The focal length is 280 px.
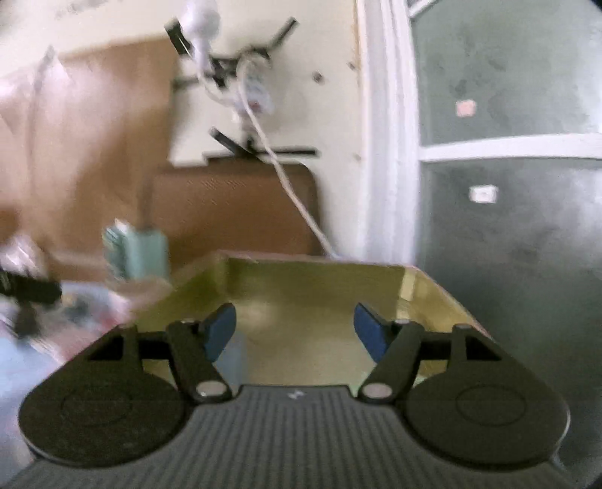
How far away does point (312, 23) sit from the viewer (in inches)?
20.01

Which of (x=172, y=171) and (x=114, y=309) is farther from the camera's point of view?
(x=172, y=171)

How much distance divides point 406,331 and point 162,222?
1.726 ft

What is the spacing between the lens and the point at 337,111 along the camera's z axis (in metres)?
0.562

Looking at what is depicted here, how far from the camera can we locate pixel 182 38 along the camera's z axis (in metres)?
0.458

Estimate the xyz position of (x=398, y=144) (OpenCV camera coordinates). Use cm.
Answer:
(20.9, -19.5, 50.9)

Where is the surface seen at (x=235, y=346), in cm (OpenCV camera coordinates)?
(-5.7, 10.3, 25.7)

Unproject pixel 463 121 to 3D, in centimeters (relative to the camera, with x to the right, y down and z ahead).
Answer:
(22.5, -15.9, 29.6)

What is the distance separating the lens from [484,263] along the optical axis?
0.924 ft

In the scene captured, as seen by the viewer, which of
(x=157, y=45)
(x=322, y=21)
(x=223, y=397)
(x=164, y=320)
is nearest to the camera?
(x=223, y=397)

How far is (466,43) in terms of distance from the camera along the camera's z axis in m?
0.251

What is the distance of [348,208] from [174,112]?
43.0 centimetres

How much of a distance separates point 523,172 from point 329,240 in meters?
0.432

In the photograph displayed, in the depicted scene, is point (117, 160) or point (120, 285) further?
point (117, 160)

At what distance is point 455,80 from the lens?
0.295 meters

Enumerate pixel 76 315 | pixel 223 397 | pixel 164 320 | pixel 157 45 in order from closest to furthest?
pixel 223 397 → pixel 164 320 → pixel 76 315 → pixel 157 45

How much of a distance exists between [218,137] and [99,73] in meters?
0.340

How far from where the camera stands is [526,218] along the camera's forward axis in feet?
0.704

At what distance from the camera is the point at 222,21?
1.547 feet

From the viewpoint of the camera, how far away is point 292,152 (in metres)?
0.556

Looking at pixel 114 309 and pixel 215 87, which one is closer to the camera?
pixel 114 309

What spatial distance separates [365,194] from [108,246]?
1.770ft

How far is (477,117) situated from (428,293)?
0.772ft
